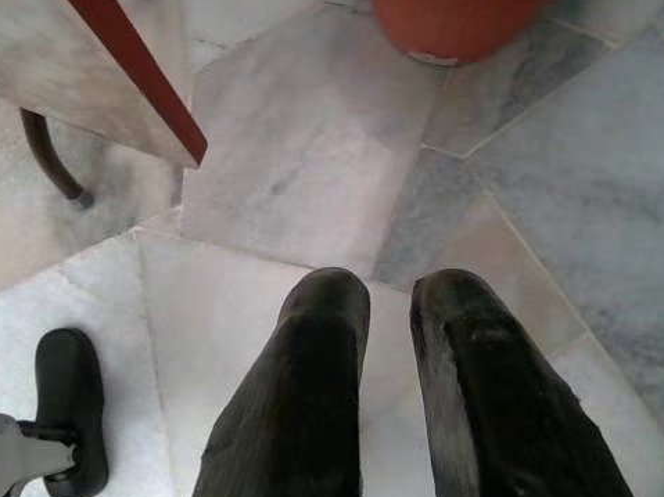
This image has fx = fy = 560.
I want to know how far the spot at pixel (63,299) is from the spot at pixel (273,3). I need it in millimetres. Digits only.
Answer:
440
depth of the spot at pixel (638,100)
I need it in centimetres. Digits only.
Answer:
67.5
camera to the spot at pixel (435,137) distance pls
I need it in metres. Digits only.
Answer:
0.672
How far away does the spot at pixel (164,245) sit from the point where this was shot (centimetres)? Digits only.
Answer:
66.5
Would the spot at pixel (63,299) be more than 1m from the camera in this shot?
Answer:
No
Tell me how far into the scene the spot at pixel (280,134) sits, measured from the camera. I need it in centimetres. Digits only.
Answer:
67.6
